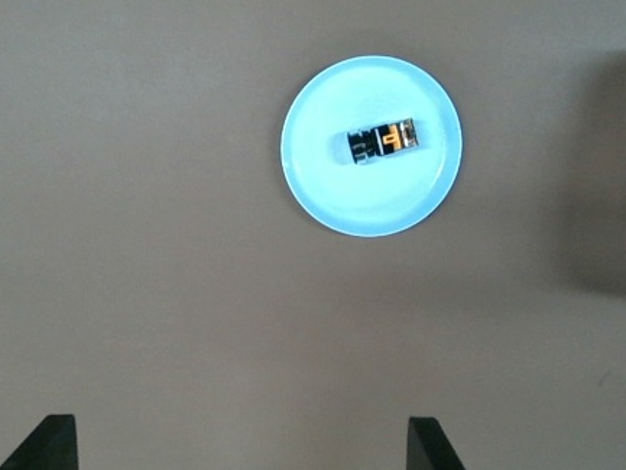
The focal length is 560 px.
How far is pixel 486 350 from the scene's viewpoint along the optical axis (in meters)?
0.64

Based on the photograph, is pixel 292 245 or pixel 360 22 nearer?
pixel 360 22

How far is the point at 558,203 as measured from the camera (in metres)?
0.61

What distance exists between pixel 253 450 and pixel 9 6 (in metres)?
0.57

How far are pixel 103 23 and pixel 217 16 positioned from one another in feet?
0.40

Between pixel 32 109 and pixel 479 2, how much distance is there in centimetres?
48.6

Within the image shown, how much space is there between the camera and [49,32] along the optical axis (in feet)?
1.91

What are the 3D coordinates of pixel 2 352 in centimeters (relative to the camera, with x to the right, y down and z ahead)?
(-37.5, 14.1, 64.9)

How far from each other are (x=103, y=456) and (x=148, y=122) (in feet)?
1.35

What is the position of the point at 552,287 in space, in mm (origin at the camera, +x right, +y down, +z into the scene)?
(262, 57, 630)

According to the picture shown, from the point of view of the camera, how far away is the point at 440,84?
590 millimetres

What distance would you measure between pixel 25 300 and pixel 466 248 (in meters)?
0.51

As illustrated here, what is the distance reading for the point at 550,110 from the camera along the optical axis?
0.59 m

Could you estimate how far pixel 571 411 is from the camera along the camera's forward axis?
65.7cm

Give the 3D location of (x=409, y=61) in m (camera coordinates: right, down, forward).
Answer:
(0.099, -0.179, 0.586)

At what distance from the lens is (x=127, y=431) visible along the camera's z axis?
667 millimetres

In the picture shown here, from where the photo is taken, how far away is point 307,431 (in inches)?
26.19

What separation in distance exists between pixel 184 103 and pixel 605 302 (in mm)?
508

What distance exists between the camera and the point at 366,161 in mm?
598

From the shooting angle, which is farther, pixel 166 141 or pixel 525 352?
pixel 525 352
